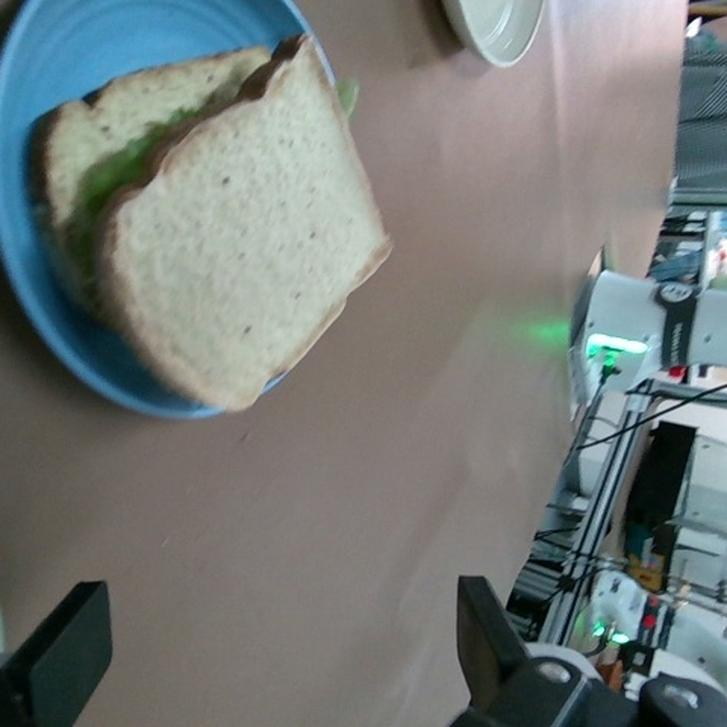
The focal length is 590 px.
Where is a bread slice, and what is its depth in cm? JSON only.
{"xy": [234, 256], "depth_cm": 24.2}
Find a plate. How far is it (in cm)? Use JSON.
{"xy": [65, 46], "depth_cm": 21.4}
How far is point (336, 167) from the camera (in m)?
0.27
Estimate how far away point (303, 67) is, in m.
0.24
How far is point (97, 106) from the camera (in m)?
0.22
